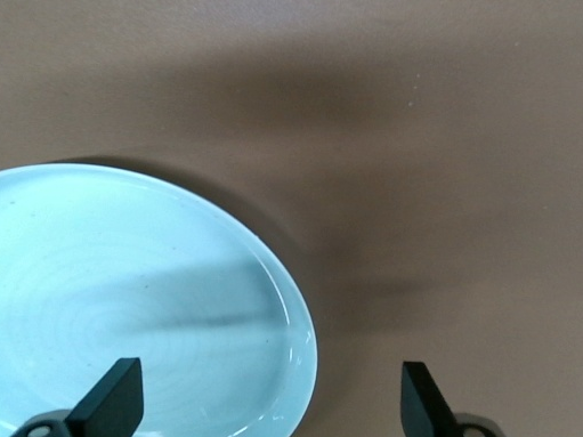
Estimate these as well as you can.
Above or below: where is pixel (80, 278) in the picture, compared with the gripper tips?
above
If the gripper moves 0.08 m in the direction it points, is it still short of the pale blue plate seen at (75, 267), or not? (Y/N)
N
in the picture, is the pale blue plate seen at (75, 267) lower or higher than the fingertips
higher
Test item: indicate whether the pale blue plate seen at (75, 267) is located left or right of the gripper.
left
